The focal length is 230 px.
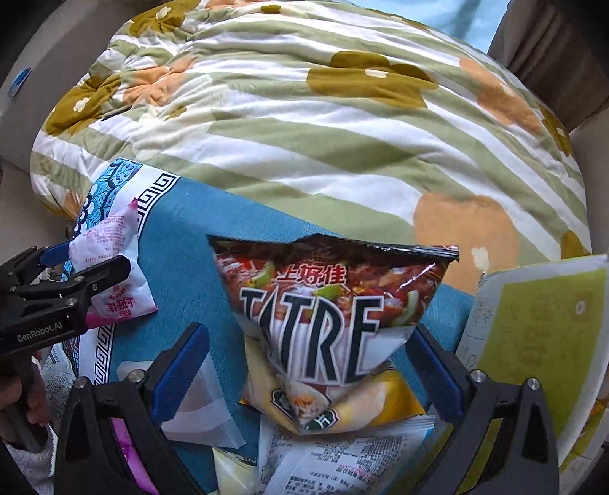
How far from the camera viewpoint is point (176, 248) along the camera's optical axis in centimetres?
14.9

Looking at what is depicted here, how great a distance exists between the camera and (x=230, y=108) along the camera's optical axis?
39.3 centimetres

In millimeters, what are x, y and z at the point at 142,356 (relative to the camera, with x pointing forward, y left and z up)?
(136, 126, -75)

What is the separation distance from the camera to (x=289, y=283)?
9.0 centimetres

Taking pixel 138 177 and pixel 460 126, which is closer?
pixel 138 177

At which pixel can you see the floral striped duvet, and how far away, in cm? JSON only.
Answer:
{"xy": [305, 114], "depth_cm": 37.2}

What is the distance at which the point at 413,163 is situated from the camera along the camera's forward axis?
34.3 cm

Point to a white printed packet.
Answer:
(343, 461)

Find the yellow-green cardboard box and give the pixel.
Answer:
(541,335)

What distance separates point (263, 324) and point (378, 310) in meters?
0.04

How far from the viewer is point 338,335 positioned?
0.260ft

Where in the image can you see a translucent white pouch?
[202, 404]

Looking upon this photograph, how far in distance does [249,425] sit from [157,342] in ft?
0.29

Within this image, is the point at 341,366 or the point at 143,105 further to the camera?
the point at 143,105

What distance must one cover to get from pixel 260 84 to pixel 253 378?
1.764ft

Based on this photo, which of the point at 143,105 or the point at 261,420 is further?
the point at 143,105

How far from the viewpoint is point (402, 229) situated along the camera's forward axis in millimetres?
311

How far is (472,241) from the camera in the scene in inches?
12.23

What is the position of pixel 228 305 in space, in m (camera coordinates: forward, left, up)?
(0.141, 0.049, -0.030)

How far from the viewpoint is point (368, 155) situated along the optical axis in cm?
35.1

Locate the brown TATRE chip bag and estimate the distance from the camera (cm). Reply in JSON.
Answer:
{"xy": [327, 316], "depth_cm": 8.1}

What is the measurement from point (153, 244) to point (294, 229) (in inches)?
4.30
